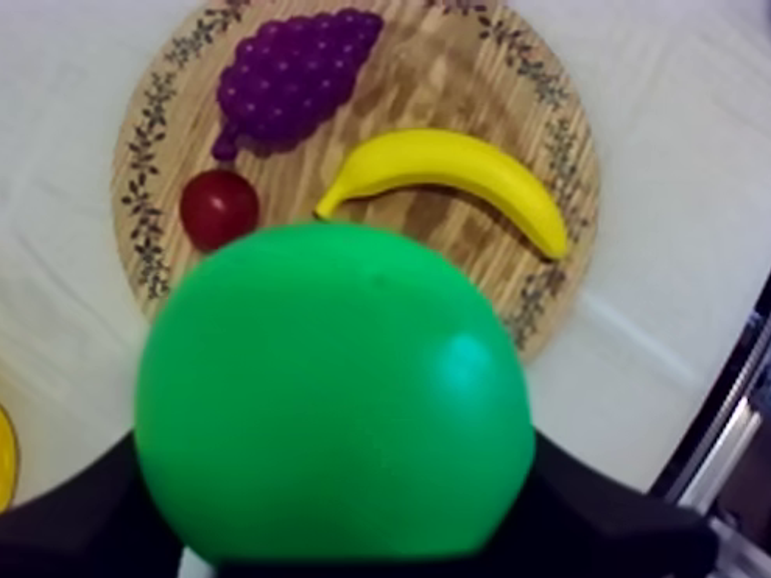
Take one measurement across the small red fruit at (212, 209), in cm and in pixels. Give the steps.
Actual span ≈ 4.9 cm
Edge pixels: (184, 224), (252, 189)
Span in the image = √((252 − 184)² + (224 − 189)²) = 76 px
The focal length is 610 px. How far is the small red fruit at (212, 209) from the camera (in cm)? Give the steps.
Distance from the camera = focal length × actual span ÷ span in the image = 610 × 4.9 ÷ 76 = 39.3 cm
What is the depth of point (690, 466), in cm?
37.1
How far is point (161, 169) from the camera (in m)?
0.413
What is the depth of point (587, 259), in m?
0.373
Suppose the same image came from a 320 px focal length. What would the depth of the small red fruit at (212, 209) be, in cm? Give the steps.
Distance from the camera = focal length × actual span ÷ span in the image = 320 × 4.9 ÷ 76 = 20.6 cm
